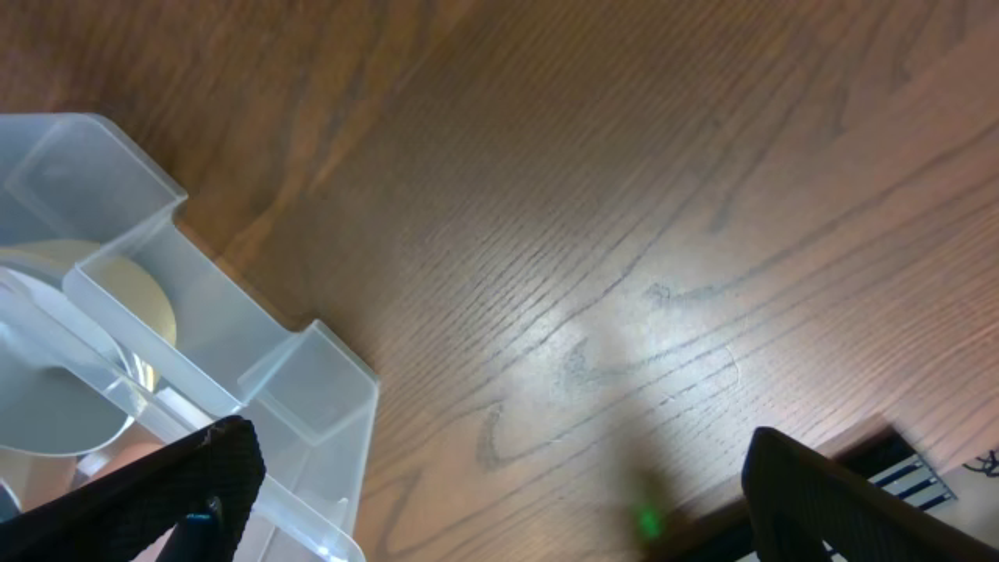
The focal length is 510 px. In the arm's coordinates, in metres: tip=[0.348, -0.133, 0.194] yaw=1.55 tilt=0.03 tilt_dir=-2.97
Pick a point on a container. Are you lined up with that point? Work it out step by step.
Container: pixel (172, 313)
Spot straight below the gripper: (499, 198)
Error right in the image ≈ -0.206 m
Error up in the image ≈ -0.074 m
Image right, in the arm's axes = (cos(yaw), sin(yaw)) = (cos(1.55), sin(1.55)) = (0.021, 1.000)
Image up, in the arm's axes = (-sin(yaw), cos(yaw)) = (-1.000, 0.021)
Move = error right × image right + error up × image up = -0.206 × (0.021, 1.000) + (-0.074) × (-1.000, 0.021) = (0.070, -0.208) m
Target = tip + move = (0.348, -0.133) + (0.070, -0.208) = (0.418, -0.341) m
Length of the move = √(0.070² + (-0.208)²) = 0.219 m
Lined up (within 0.02 m)? 0.219 ≥ 0.02, so no
